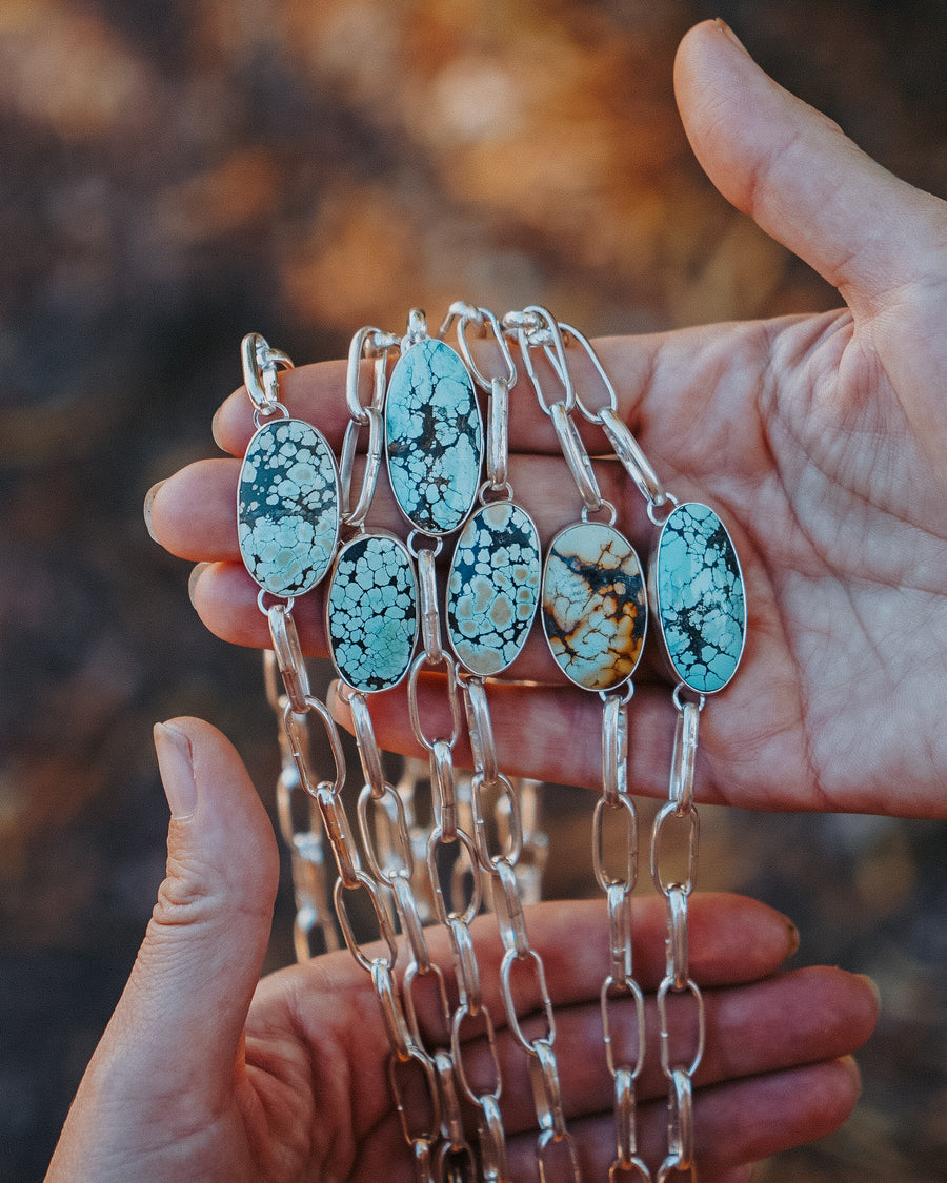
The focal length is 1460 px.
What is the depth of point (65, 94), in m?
0.28
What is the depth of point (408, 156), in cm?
28.9
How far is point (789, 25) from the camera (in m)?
0.28
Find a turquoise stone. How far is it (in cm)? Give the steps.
Location: (432, 436)
Edges: (427, 340), (439, 533)
Size in the image = sqrt((439 - 427)**2 + (533 - 340)**2) = 193 px
True size ~ 3.0 cm
Depth = focal length * true size / size in the image = 1460 * 3.0 / 193 = 22.7 cm
